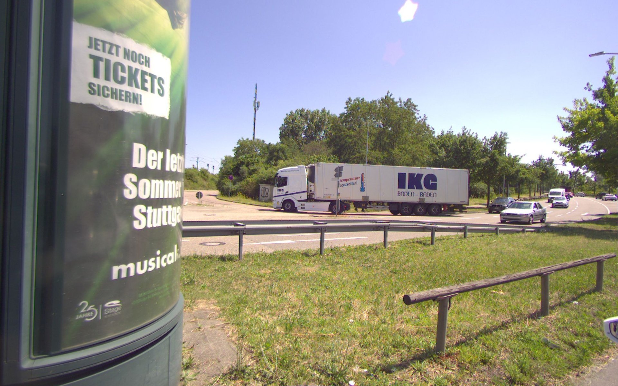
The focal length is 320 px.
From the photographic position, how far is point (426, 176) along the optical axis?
2697cm

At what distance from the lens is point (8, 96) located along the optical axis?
128cm

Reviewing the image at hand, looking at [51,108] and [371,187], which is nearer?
[51,108]

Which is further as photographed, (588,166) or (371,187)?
(371,187)

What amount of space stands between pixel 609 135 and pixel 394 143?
81.9ft

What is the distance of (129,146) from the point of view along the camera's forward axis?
1690 millimetres

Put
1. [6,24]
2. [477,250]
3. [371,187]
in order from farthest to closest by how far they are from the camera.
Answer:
[371,187] → [477,250] → [6,24]

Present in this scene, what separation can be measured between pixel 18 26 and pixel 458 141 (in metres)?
33.5

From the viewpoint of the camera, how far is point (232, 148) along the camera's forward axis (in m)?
53.2

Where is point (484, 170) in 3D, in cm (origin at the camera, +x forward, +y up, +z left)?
(3854, 298, -2102)

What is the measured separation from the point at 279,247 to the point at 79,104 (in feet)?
21.5

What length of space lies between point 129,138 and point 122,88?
24cm

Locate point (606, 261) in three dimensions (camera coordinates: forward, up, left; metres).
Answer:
(6.91, -1.40, -6.44)

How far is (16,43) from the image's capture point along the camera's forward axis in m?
1.34

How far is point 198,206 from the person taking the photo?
2431 centimetres

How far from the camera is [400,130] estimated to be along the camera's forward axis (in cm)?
4337

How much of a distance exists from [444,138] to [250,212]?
21.5 m

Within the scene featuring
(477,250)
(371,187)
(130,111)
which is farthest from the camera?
(371,187)

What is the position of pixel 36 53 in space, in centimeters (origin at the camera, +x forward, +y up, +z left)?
(136, 59, 118)

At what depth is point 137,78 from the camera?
1.71 metres

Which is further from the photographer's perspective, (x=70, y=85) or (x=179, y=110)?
(x=179, y=110)

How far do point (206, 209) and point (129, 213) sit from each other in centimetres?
2172

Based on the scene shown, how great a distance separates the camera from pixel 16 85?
131cm
